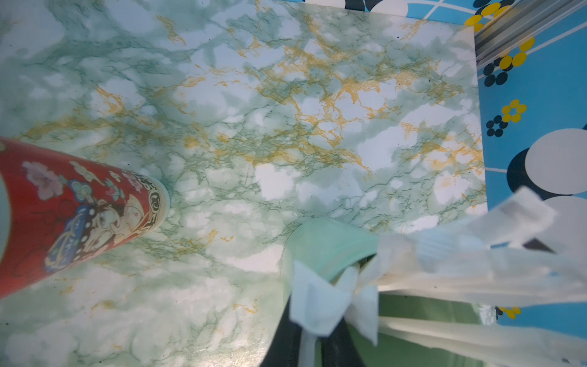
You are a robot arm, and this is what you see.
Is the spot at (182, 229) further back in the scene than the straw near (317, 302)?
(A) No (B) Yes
(B) Yes
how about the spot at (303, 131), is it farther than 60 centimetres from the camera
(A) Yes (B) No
(B) No
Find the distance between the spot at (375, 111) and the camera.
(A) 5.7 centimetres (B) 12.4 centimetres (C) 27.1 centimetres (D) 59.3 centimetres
(C) 27.1 centimetres
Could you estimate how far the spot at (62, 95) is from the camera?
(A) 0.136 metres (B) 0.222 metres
(B) 0.222 metres
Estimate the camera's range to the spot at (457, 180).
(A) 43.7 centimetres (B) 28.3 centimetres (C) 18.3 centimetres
(B) 28.3 centimetres
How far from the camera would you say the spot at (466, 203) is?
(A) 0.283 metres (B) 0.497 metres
(A) 0.283 metres
